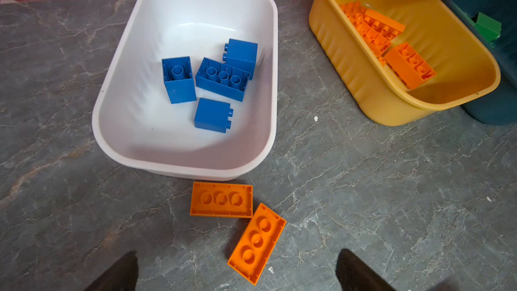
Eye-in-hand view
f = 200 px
Operator: checking depth order, the orange brick near <409, 65> or the orange lego near <256, 244> nearer the camera?
Robot: The orange lego
Operator: Set the gripper width for the orange lego near <256, 244>: how wide is it, in inches?
Robot: About 1.3 in
Operator: How much distance lies between the orange lego near <256, 244> and the orange brick near <409, 65>, point to point, in inches?
Robot: About 12.6 in
Operator: In the real world, how long is the orange brick near <409, 65>, in inches?
Robot: About 2.5 in
Operator: Give me the depth of the white tub. [inches]
Robot: About 11.3 in
